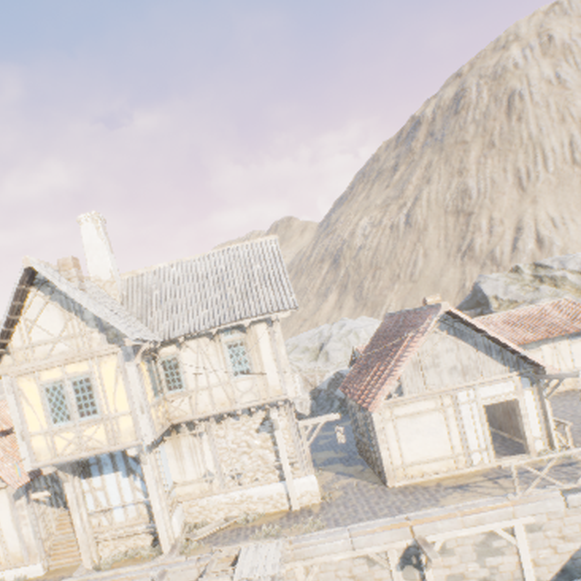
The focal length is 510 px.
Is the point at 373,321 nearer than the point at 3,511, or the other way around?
the point at 3,511

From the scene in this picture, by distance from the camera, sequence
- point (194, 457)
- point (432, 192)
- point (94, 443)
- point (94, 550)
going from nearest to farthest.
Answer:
point (94, 443) → point (94, 550) → point (194, 457) → point (432, 192)

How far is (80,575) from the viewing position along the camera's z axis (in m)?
14.3

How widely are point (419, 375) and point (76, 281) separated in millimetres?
12053

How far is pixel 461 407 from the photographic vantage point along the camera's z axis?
60.8ft

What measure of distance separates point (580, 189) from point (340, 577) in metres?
60.5

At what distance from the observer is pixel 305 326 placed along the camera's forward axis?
78.0m

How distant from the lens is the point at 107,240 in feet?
63.7

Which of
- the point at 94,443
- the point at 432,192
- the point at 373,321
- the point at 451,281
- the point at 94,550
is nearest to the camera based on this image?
the point at 94,443

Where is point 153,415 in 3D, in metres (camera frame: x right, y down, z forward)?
(-4.34, 3.95, 15.19)

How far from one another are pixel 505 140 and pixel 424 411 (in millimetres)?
67389

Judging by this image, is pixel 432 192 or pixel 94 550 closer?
pixel 94 550

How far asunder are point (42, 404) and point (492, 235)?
5937cm

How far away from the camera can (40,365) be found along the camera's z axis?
562 inches

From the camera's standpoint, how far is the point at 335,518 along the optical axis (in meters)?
16.0

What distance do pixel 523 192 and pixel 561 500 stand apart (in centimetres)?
5914

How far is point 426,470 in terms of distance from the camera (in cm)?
1823

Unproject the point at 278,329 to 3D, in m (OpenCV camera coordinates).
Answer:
(-0.50, 1.47, 18.06)

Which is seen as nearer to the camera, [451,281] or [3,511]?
[3,511]

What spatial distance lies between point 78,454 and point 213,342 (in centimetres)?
600

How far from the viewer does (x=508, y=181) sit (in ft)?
232

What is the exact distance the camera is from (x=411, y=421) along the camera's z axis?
18.4 m

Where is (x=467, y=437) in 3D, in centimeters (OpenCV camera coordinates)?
(617, 532, 1843)
